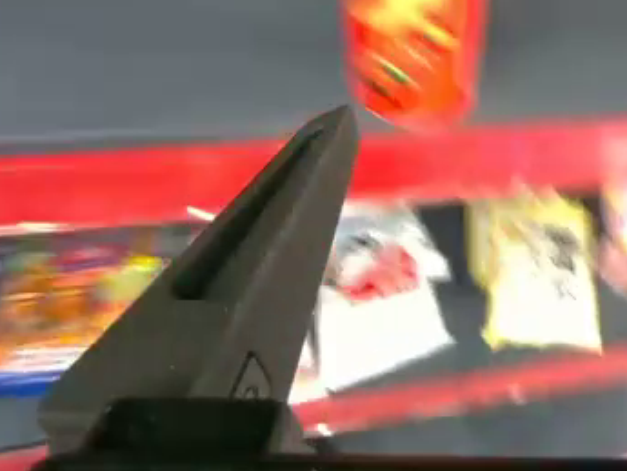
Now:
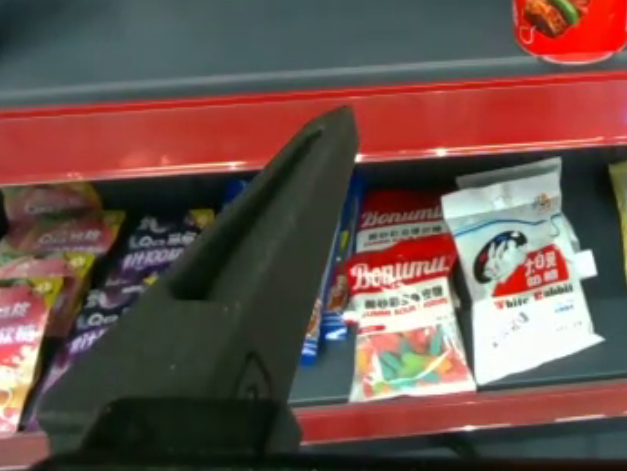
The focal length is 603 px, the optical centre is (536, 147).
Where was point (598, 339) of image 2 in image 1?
[449, 336]
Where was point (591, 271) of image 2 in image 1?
[440, 271]
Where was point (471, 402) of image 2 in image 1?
[321, 406]
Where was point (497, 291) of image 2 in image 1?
[348, 295]
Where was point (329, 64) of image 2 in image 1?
[160, 119]
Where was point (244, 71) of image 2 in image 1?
[59, 127]
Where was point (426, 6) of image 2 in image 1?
[266, 50]
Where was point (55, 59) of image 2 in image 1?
out of view
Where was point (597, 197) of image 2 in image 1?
hidden
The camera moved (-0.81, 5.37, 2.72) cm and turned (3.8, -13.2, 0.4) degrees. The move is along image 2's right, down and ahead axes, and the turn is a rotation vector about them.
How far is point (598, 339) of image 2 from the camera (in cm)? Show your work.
Same point in image 1: (449, 336)
Lens distortion: small
Corrected for the turn = (449, 336) rotated by (-3.8, 13.2, -0.4) degrees = (590, 380)
Disparity in y = 380 - 339 = 41 px
Pixels from centre = 380 - 147 = 233 px
Depth = (focal length · move down - pixels from centre · move ahead) / disparity = (603 · 5.37 - 233 · 2.72) / 41 = (3238.11 - 633.76) / 41 = 2604.35 / 41 = 63.5 cm
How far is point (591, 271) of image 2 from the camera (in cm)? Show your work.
Same point in image 1: (440, 271)
Lens distortion: small
Corrected for the turn = (440, 271) rotated by (-3.8, 13.2, -0.4) degrees = (580, 312)
Disparity in y = 312 - 271 = 41 px
Pixels from centre = 312 - 147 = 165 px
Depth = (focal length · move down - pixels from centre · move ahead) / disparity = (603 · 5.37 - 165 · 2.72) / 41 = (3238.11 - 448.8) / 41 = 2789.31 / 41 = 68.0 cm
